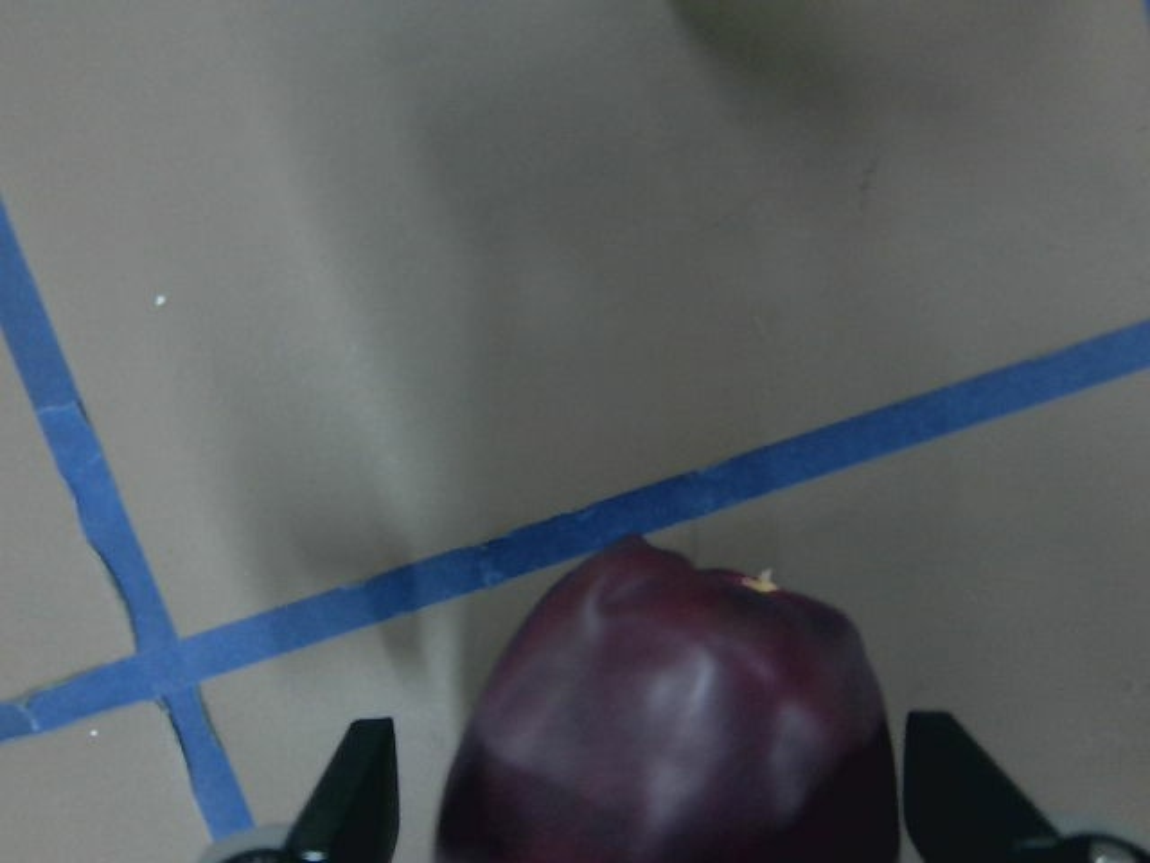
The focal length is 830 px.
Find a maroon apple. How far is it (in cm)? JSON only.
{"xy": [676, 711], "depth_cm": 14.6}
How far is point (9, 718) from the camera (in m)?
0.175
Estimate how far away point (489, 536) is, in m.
0.174
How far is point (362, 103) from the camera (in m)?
0.163
